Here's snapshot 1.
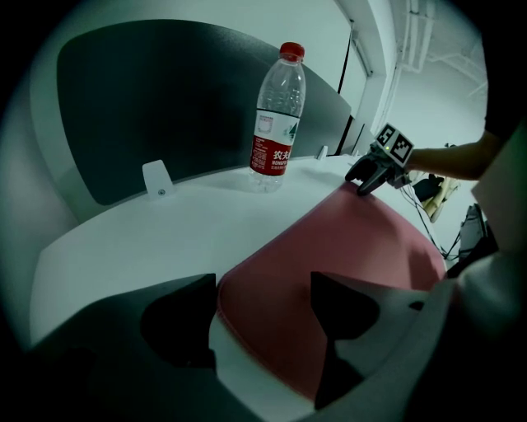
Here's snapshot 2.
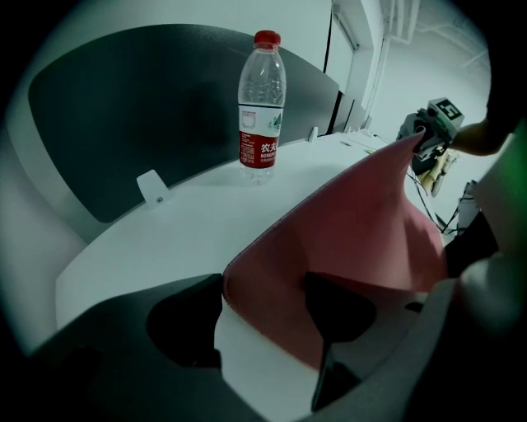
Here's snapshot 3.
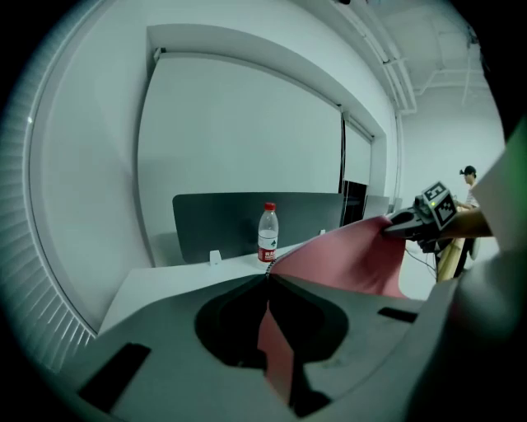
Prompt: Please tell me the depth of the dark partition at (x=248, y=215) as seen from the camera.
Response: 0.435 m or so.

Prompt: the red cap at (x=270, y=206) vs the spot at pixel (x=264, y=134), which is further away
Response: The spot at pixel (x=264, y=134) is more distant.

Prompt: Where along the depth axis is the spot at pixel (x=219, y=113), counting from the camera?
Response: It's about 0.455 m away.

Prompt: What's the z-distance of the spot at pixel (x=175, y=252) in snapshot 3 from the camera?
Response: About 0.503 m.

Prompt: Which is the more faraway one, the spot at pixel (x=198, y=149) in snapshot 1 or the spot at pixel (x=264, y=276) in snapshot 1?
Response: The farther one is the spot at pixel (x=198, y=149) in snapshot 1.

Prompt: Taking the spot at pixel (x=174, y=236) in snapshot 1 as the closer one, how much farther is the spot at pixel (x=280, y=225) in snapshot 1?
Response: It's 0.043 m deeper.

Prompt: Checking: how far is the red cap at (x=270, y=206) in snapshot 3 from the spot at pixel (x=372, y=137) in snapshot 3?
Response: Straight line: 1.858 m.

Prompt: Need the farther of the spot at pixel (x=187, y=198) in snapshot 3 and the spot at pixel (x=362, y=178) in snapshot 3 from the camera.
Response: I'd go with the spot at pixel (x=362, y=178) in snapshot 3.

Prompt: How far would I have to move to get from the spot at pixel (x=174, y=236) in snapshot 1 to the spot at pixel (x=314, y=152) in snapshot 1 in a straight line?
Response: Looks like 0.490 m.

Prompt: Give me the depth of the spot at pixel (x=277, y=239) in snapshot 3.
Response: About 0.524 m from the camera.

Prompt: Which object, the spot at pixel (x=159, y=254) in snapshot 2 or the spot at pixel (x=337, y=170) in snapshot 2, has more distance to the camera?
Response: the spot at pixel (x=337, y=170) in snapshot 2

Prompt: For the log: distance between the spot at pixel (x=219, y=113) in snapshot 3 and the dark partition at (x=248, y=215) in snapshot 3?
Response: Estimated: 0.486 m.

